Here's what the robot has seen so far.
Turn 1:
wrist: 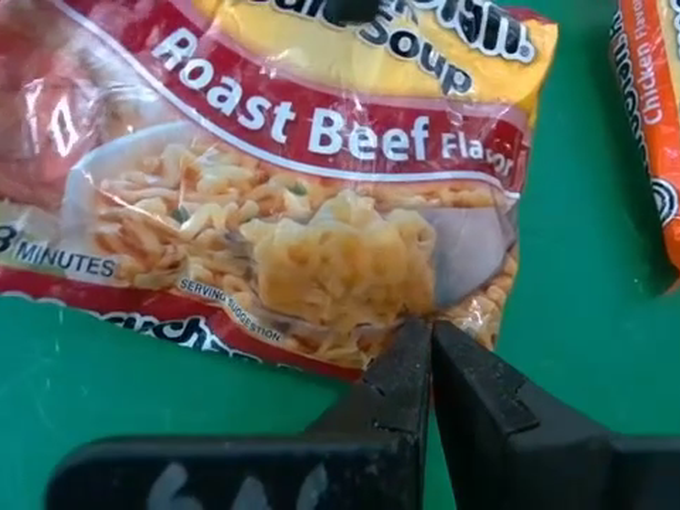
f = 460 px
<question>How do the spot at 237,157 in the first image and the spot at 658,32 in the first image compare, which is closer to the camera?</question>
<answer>spot at 237,157 in the first image</answer>
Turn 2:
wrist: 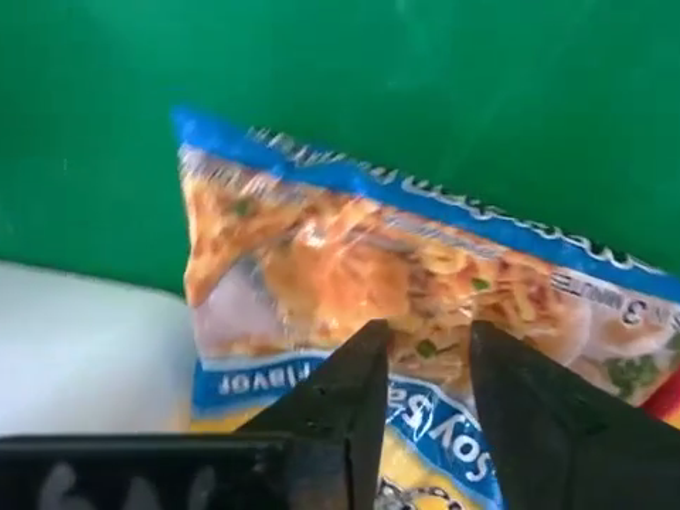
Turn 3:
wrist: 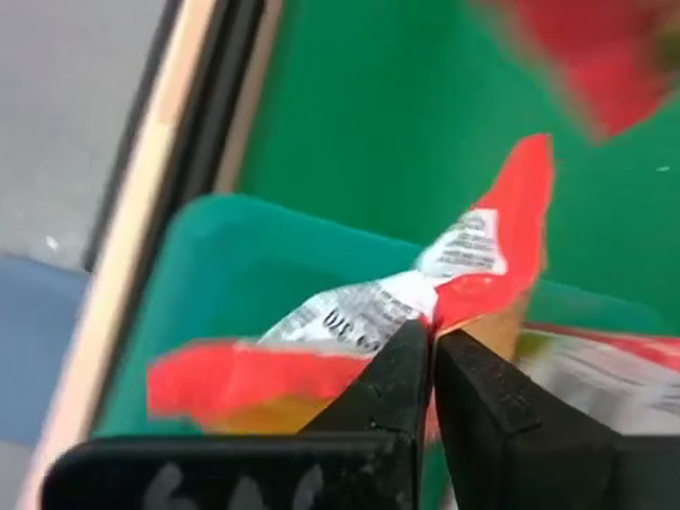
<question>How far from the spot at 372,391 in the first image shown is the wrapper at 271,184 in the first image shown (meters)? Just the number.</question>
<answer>0.047</answer>
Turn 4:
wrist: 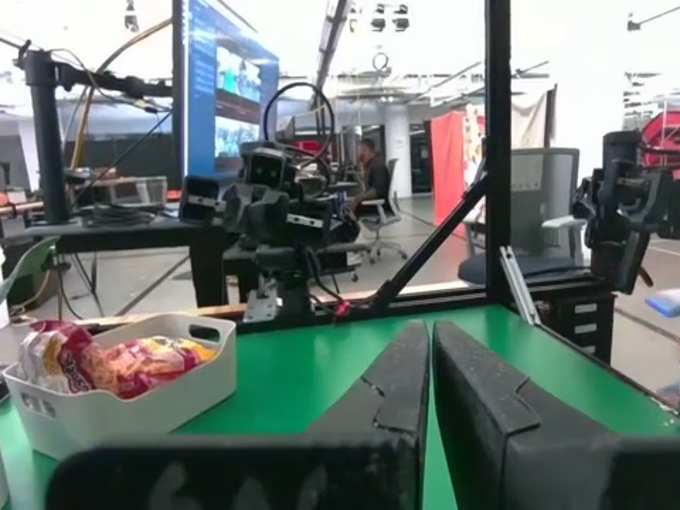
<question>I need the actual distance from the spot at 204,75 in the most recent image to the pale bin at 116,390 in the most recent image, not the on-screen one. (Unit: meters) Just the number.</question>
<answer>0.767</answer>
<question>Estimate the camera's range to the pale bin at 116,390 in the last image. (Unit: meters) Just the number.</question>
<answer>0.456</answer>
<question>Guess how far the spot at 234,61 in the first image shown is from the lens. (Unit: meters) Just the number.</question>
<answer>0.095</answer>
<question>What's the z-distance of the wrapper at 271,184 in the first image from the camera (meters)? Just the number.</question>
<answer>0.095</answer>
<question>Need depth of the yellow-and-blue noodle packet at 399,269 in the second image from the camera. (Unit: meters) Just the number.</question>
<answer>0.106</answer>
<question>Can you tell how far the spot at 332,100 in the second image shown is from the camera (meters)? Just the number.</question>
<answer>0.124</answer>
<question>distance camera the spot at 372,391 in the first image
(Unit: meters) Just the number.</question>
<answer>0.069</answer>
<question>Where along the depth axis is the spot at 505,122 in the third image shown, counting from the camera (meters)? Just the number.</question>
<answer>0.247</answer>
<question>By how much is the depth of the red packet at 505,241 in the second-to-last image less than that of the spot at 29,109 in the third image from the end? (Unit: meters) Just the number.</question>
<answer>0.047</answer>
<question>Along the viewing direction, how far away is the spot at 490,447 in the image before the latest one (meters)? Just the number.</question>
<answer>0.062</answer>
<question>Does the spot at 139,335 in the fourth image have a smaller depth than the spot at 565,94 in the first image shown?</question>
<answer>No</answer>
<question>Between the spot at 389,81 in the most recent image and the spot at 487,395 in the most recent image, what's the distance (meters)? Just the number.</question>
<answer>4.922</answer>
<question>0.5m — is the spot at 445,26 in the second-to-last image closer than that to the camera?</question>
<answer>Yes</answer>
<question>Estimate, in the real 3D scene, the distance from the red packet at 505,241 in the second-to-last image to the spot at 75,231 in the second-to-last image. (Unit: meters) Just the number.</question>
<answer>1.152</answer>
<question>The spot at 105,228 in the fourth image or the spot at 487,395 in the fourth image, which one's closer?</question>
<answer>spot at 487,395 in the fourth image</answer>
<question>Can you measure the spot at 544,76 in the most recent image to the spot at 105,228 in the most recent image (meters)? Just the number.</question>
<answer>3.957</answer>
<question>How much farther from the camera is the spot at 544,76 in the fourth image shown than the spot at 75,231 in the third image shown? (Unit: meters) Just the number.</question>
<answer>2.843</answer>
